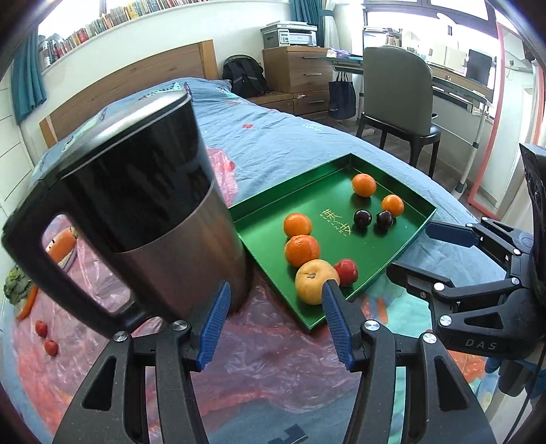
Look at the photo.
Input: Depth to the spot at [397, 163], please. Answer in cm. Number only.
Output: 42.8
Input: Compare the spot at [204, 338] with the spot at [439, 204]: which one is closer to the camera?
Output: spot at [204, 338]
Input: Is the camera more than 20 cm away from the spot at [360, 191]?
Output: Yes.
Input: does the spot at [303, 89] exceed 92 cm in distance from the camera
Output: Yes.
Input: how far apart the spot at [439, 204] and the spot at [397, 163]
Answer in cm. Number only.
Output: 16.0
Input: Find the depth of the spot at [331, 354]. Answer in cm. Number only.
Output: 18.4
Input: distance camera the spot at [274, 75]
Answer in cm. Number only.
Output: 145.2
Input: how far is the spot at [303, 89] from the spot at [204, 338] in real life
Answer in cm. Number only.
Output: 185.2
